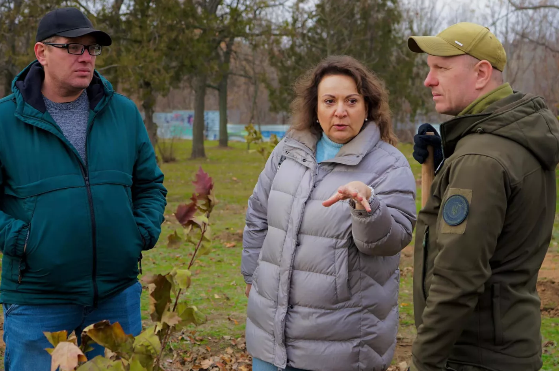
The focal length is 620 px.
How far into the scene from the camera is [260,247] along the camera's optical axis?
3.01 m

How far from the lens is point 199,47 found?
22231mm

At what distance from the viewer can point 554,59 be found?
23241 mm

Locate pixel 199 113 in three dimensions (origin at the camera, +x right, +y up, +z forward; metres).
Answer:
(-3.84, 3.46, 29.64)

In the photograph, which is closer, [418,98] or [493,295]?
[493,295]

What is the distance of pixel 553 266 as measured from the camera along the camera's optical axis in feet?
26.0

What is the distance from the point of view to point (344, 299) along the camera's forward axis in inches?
99.7

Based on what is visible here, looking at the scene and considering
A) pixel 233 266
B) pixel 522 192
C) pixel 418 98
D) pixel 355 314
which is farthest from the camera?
pixel 418 98

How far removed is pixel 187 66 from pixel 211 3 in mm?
4701

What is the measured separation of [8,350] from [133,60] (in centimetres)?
1744

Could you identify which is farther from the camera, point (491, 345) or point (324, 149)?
point (324, 149)

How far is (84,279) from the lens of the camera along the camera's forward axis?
2.75 meters

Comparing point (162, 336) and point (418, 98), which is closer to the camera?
point (162, 336)

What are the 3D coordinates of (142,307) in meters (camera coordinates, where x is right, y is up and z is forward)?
(-1.36, -1.21, 6.13)

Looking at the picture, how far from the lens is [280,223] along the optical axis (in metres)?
2.70

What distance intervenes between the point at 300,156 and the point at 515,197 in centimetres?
103

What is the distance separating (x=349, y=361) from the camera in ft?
8.26

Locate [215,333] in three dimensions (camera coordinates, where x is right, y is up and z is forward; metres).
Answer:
(-0.55, -1.28, 5.34)

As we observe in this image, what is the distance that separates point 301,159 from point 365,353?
87cm

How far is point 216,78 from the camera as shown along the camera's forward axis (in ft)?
83.7

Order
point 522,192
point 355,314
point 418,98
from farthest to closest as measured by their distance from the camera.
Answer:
point 418,98 > point 355,314 > point 522,192

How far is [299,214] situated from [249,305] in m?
0.51

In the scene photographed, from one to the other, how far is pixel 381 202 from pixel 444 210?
41cm
